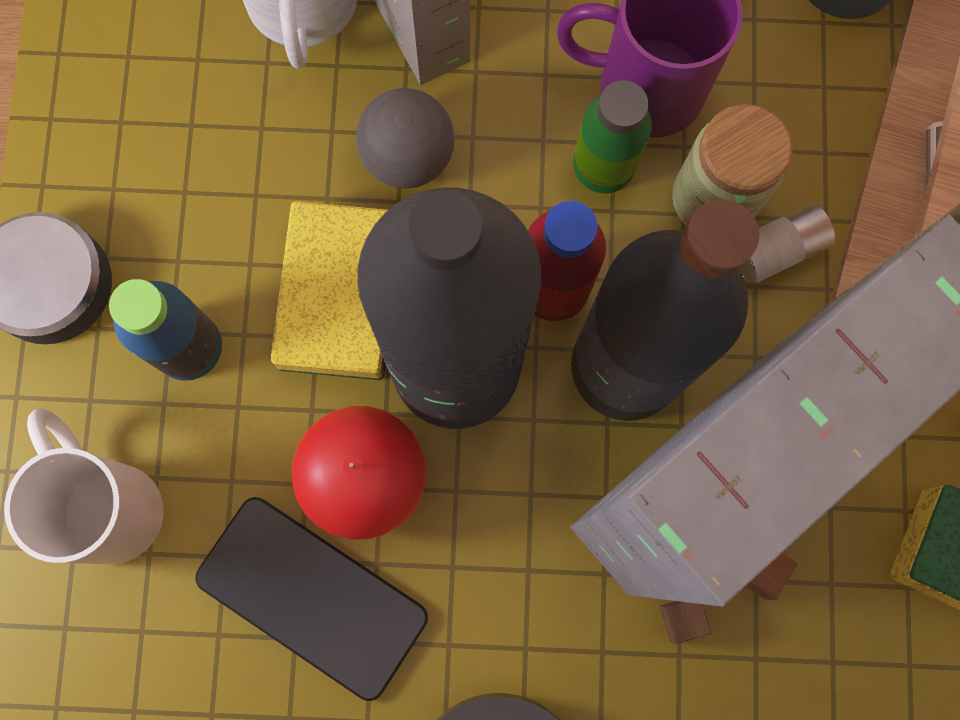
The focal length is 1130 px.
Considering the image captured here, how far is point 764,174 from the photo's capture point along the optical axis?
68.8cm

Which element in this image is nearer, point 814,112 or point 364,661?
point 364,661

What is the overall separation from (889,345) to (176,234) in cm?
49.7

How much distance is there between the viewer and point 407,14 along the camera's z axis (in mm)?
718

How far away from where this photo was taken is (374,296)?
52.2 centimetres

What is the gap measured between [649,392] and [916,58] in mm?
352

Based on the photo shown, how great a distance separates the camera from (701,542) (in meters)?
0.463

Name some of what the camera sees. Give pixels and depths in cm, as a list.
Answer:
- cube (684,621): 71.1 cm

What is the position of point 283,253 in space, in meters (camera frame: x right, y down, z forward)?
(-0.136, -0.074, 0.780)

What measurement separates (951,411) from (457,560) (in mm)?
349

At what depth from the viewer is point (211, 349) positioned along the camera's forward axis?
29.17 inches

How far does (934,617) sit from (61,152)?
2.208ft

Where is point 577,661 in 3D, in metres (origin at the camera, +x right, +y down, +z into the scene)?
(0.063, 0.195, 0.730)

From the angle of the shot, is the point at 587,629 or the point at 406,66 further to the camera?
the point at 406,66

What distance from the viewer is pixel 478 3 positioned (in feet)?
2.678

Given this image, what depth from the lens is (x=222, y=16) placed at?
32.01 inches

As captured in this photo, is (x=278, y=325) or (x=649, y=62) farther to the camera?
(x=278, y=325)

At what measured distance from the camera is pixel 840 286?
0.767 meters
